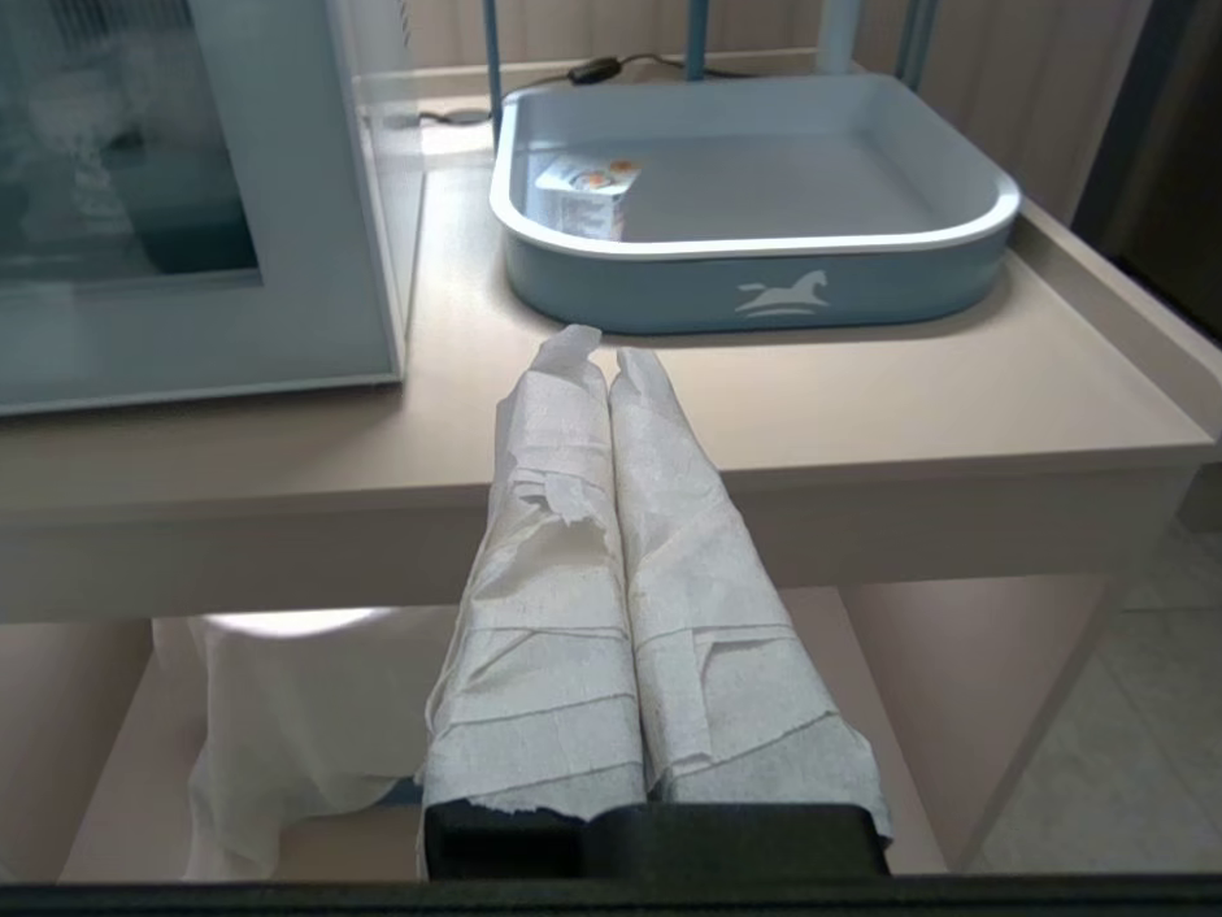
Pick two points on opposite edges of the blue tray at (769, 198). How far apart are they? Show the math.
Actual size ≈ 34.6 cm
Edges: (492, 212), (1017, 186)
Apparent size = sqrt((1017 - 492)^2 + (212 - 186)^2) = 526 px
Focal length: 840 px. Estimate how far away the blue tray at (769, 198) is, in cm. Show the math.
Depth = focal length * actual size / apparent size = 840 * 34.6 / 526 = 55.3 cm
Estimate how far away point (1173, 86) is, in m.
1.988
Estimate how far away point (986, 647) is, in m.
0.686
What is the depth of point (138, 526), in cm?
44.7
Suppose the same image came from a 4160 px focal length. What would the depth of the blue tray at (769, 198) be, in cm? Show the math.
Depth = focal length * actual size / apparent size = 4160 * 34.6 / 526 = 273.6 cm
